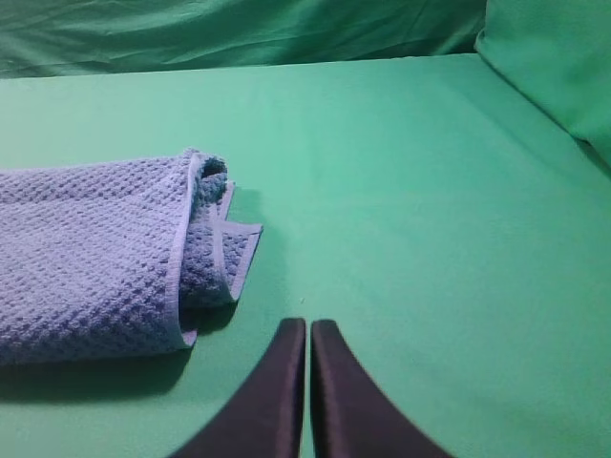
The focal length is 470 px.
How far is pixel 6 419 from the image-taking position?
0.255 meters

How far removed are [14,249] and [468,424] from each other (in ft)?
1.024

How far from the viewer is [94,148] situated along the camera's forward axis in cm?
50.9

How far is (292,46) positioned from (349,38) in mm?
85

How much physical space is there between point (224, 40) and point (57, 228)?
17.60 inches

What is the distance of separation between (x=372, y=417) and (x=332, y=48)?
26.91 inches

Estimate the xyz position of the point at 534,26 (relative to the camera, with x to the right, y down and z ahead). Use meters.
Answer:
(0.249, -0.208, 0.517)

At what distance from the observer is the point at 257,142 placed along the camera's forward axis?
1.609 feet

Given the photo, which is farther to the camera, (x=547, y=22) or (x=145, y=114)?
(x=145, y=114)

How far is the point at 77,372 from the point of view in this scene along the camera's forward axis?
0.277m

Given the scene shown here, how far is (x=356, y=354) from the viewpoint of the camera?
0.893 feet

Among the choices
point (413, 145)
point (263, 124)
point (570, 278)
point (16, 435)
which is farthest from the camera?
point (263, 124)

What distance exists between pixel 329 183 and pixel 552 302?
0.199m

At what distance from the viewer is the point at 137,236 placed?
1.034 ft

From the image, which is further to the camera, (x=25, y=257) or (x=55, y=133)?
(x=55, y=133)

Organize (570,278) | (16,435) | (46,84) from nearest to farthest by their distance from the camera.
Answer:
(16,435) < (570,278) < (46,84)

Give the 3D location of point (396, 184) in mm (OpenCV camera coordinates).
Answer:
(79, -28, 409)

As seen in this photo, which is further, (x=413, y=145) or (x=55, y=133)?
(x=55, y=133)

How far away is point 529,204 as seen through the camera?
37.3cm

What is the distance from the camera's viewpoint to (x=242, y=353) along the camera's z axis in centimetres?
27.9

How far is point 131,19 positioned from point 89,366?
1.888 ft

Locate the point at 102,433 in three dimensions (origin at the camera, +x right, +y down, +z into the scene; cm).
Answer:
(-10.5, 11.2, 24.5)

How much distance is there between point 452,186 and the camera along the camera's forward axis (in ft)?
1.317
